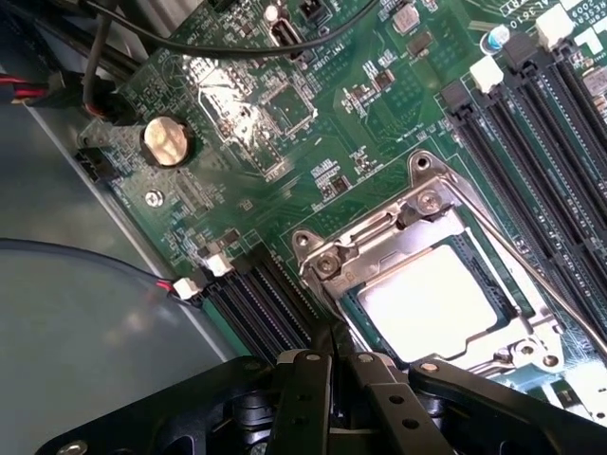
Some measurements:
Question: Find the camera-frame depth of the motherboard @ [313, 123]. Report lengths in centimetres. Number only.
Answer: 14.4

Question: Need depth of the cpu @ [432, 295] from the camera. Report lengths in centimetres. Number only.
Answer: 14.4

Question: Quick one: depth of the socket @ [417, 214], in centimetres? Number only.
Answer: 14.1

